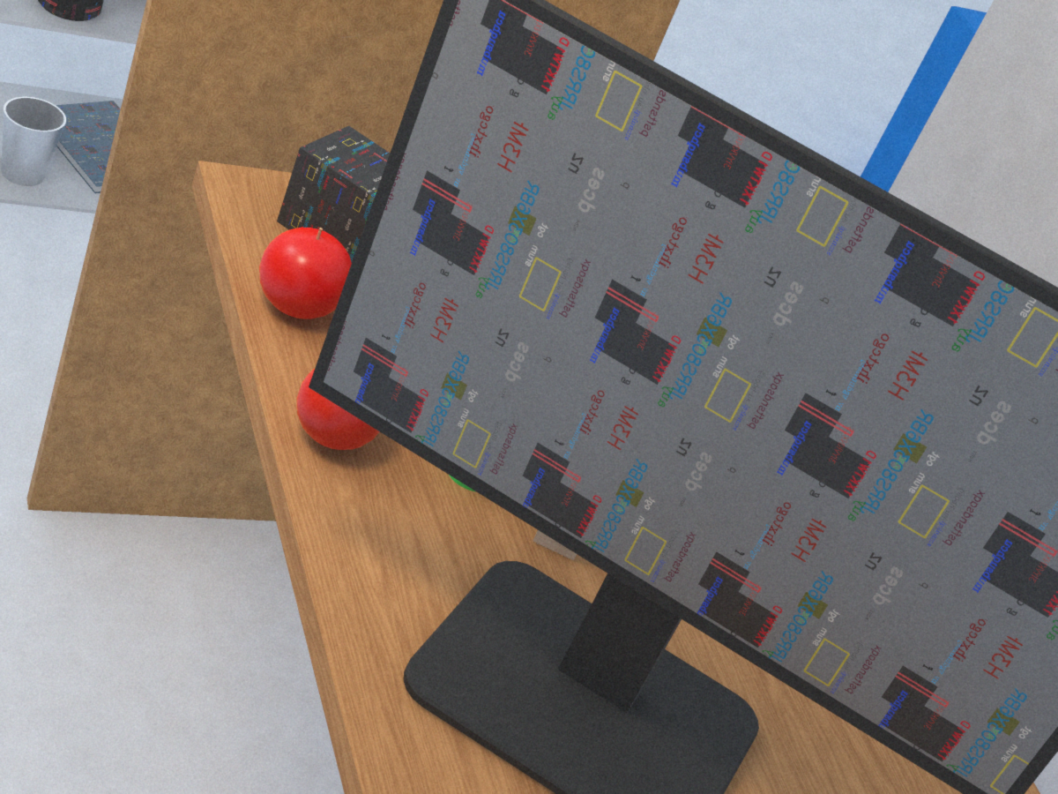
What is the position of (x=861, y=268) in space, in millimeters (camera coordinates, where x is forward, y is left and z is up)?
(998, -183, 71)

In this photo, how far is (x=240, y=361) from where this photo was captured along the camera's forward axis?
142.2 centimetres

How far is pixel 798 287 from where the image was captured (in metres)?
1.020

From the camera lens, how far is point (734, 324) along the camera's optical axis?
104.8 cm

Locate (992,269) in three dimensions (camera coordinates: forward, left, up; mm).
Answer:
(967, -247, 68)

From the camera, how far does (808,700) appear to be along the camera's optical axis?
4.308 feet

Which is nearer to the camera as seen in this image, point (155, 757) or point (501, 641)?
point (501, 641)

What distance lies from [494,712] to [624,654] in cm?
9.5

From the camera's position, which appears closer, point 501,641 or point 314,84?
point 501,641

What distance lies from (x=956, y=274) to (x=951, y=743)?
1.013 ft

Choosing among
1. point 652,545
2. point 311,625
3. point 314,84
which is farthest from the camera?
point 314,84

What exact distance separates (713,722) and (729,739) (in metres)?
0.017

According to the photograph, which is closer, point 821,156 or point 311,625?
point 821,156

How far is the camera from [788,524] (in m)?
1.092

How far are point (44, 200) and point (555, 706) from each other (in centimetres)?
165.6

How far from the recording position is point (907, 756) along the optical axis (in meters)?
1.128

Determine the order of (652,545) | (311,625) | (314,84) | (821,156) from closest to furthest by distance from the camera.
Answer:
(821,156) < (652,545) < (311,625) < (314,84)

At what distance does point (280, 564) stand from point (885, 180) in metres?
1.719

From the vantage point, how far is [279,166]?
1.922 metres

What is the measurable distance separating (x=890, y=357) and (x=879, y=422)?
42 mm

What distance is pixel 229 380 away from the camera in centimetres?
210.2

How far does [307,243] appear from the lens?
1420 millimetres

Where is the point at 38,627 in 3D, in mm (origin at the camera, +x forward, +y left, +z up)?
(2018, 546, -256)
